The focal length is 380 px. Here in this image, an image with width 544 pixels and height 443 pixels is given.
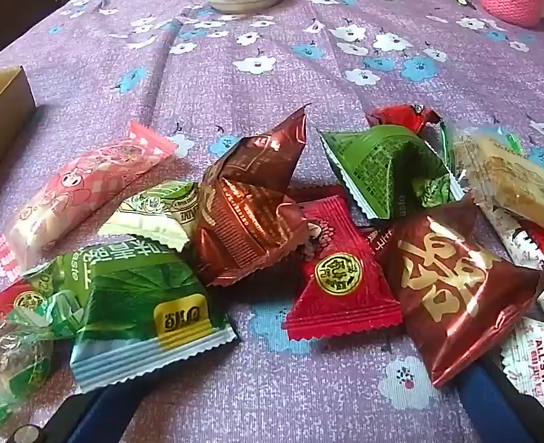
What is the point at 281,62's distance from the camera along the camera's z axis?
0.227m

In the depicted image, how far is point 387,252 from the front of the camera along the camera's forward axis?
0.109 meters

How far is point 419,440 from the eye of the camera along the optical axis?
0.302 feet

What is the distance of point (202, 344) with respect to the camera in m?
0.108

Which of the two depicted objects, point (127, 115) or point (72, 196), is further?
point (127, 115)

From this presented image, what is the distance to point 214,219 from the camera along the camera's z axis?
11.3cm

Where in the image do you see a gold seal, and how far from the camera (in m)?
(342, 285), 0.104 m

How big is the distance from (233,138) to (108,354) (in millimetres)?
123

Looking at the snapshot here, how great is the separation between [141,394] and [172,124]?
0.141m

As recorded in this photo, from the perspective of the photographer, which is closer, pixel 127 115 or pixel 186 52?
pixel 127 115

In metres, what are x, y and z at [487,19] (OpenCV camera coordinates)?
(0.221, -0.220, 0.309)

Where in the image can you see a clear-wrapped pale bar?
[537, 193]

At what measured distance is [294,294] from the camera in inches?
5.02

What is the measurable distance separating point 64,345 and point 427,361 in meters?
0.124

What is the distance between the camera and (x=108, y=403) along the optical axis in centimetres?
8.7

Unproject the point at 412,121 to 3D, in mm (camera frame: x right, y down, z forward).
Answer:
(61, -45, 154)

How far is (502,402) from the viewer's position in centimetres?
7.2

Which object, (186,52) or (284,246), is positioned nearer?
(284,246)

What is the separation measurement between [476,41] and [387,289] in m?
0.274
